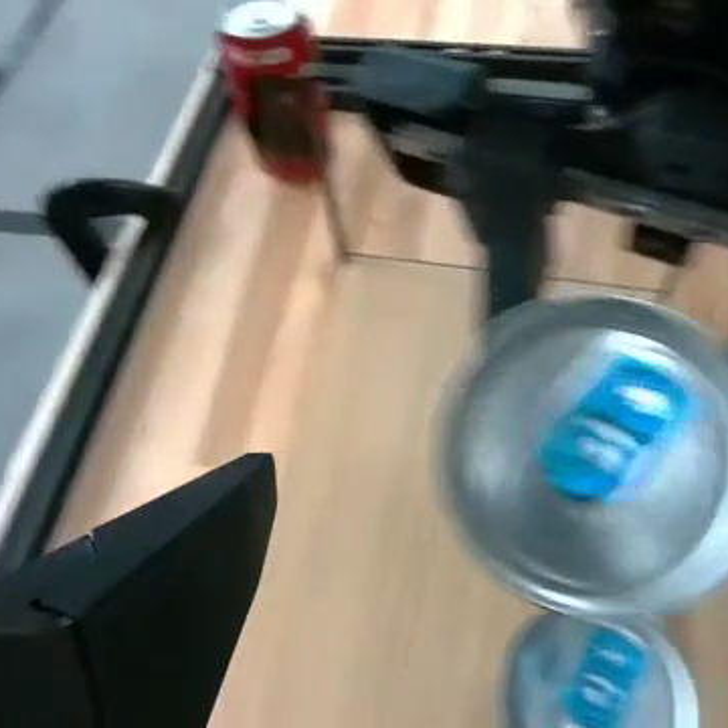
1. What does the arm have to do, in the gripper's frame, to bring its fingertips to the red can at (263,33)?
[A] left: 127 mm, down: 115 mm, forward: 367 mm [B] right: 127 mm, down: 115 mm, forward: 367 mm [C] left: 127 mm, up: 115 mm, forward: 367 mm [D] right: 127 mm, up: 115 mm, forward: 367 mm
C
